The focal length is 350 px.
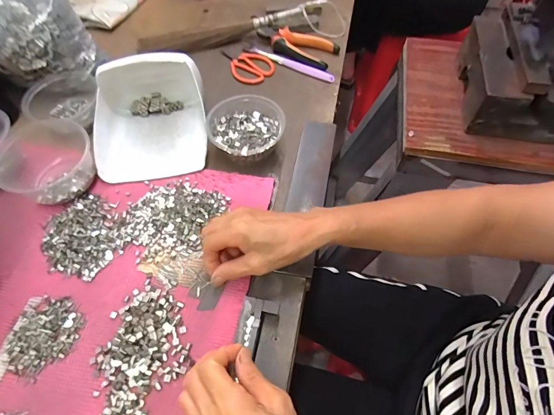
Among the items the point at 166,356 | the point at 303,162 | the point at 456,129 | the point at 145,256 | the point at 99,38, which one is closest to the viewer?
the point at 166,356

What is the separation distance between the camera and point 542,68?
517mm

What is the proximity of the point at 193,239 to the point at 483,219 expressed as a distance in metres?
0.320

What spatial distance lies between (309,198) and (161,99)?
290 mm

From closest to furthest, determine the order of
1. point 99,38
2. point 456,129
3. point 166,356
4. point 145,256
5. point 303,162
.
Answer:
1. point 166,356
2. point 145,256
3. point 303,162
4. point 456,129
5. point 99,38

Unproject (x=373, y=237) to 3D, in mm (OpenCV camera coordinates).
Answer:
(102, 32, 368)

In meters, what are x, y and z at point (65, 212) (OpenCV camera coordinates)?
(-0.263, 0.006, 0.431)

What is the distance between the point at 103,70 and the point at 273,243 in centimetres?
35.7

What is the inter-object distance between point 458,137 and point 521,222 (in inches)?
10.67

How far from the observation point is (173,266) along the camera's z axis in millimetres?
408

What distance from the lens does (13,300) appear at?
392 millimetres

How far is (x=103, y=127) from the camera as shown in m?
0.504

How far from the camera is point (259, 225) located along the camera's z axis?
0.345m

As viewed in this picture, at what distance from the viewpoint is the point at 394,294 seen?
1.906ft

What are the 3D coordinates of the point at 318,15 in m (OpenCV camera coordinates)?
(0.080, -0.371, 0.671)

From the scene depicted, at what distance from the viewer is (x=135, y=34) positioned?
0.677 metres

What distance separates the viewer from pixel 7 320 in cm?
38.0

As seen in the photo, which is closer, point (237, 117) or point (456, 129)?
point (237, 117)

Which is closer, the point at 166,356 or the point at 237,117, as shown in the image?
the point at 166,356

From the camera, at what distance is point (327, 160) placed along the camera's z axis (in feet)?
1.617

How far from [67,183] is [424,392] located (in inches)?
20.10

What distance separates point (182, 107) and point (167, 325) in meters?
0.339

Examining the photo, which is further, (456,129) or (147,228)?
(456,129)
